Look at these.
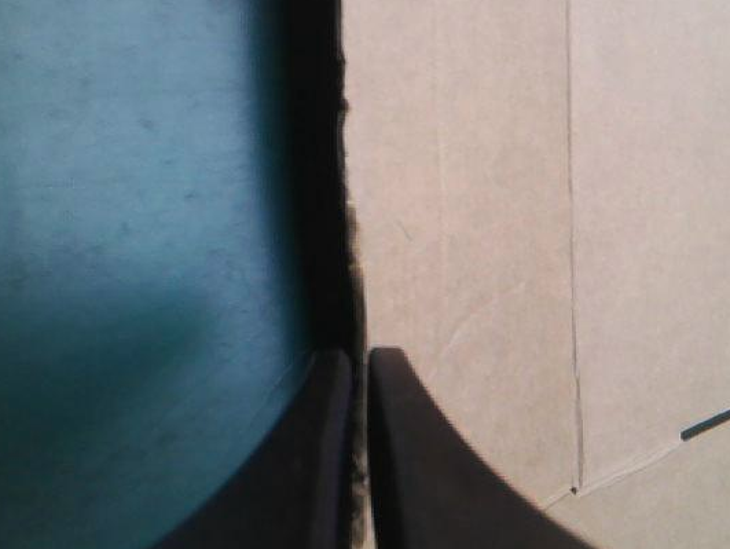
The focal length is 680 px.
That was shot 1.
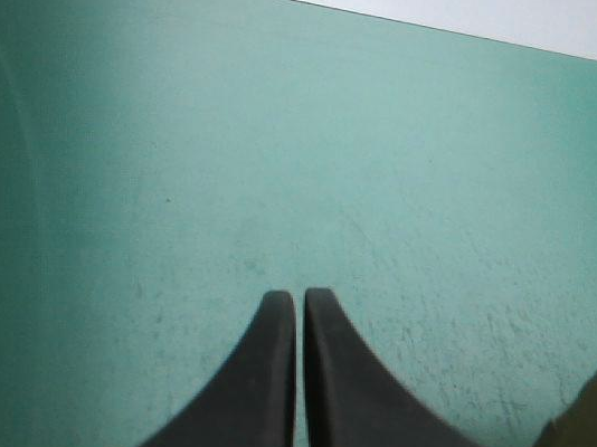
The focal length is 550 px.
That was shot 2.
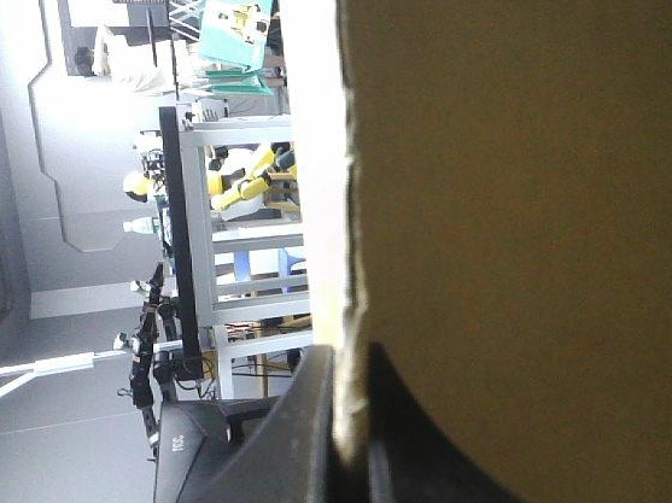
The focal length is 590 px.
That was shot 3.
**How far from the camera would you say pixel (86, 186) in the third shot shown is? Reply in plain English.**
The camera is 212.7 inches from pixel (86, 186) in the third shot shown.

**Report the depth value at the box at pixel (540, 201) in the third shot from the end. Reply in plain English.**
Around 8.7 inches.

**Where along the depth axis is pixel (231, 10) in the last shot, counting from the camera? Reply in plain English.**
It's 122.5 inches away.

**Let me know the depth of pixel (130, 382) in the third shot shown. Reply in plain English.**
It's about 76.5 inches away.

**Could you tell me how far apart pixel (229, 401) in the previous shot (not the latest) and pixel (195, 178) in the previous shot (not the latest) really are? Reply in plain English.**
They're about 13.5 inches apart.

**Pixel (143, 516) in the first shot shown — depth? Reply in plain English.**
It's 6.2 inches away.

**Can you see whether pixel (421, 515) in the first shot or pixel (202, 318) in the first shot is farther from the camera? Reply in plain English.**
Pixel (202, 318) in the first shot is deeper.

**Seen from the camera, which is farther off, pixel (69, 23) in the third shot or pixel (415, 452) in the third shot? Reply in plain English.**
It would be pixel (69, 23) in the third shot.

